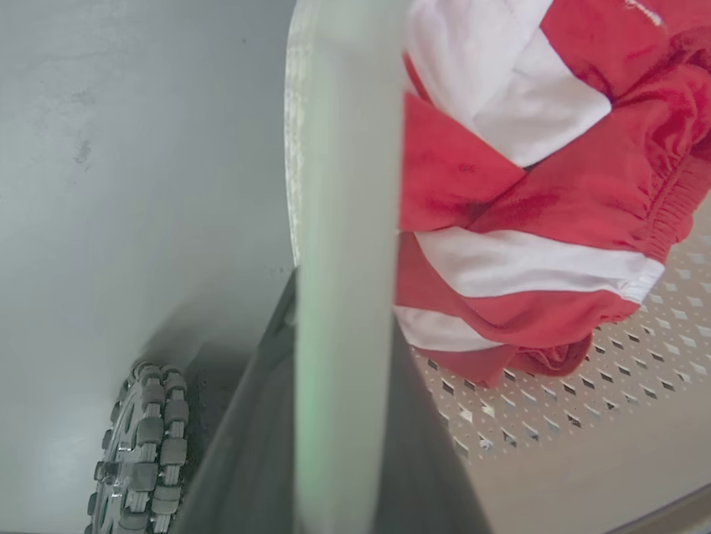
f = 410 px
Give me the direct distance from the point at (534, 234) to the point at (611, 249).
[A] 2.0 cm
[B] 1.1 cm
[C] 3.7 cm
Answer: [C] 3.7 cm
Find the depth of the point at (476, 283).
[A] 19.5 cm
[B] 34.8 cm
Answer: [A] 19.5 cm
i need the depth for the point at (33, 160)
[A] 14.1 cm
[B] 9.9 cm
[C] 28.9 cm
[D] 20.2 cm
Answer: [C] 28.9 cm
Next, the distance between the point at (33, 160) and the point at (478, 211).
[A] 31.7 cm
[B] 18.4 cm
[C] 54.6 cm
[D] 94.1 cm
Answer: [A] 31.7 cm
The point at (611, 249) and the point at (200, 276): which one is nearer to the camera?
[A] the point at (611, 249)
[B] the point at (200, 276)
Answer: [A] the point at (611, 249)
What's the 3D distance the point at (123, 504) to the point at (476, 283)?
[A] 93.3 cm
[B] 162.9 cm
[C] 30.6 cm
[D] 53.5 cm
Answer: [C] 30.6 cm
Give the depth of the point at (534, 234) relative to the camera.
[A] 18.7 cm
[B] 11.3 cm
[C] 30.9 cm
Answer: [A] 18.7 cm
